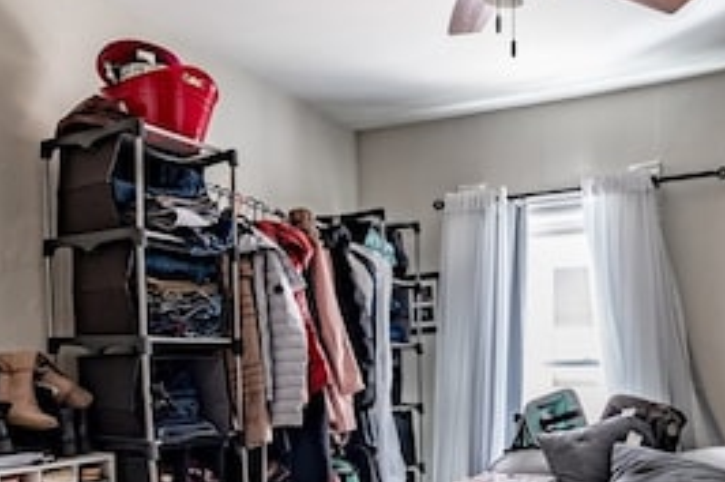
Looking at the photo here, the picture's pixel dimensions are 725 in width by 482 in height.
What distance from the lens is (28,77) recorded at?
9.38 feet

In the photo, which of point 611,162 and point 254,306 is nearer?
point 254,306

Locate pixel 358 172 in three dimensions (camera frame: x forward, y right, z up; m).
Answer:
(4.67, 0.00, 0.38)

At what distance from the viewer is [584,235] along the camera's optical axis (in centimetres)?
385

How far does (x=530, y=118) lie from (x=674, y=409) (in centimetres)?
177

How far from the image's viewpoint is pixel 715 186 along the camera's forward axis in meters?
3.52

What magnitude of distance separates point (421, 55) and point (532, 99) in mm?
794

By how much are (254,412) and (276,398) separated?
98 mm

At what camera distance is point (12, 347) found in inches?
104

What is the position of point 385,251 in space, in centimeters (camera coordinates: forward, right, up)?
(384, 14, -7)

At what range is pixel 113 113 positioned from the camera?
8.89ft

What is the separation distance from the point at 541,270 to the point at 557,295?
0.16 meters

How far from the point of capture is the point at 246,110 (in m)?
3.83

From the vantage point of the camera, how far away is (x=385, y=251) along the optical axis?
3.84 metres

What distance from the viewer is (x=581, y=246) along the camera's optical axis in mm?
3964

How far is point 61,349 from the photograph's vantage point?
282 cm

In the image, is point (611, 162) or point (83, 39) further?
point (611, 162)

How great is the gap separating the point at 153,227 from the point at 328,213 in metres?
1.75

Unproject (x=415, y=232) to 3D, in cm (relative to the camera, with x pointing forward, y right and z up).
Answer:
(434, 33, 3)

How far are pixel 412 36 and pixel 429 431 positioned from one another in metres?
2.02

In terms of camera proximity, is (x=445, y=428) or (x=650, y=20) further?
(x=445, y=428)
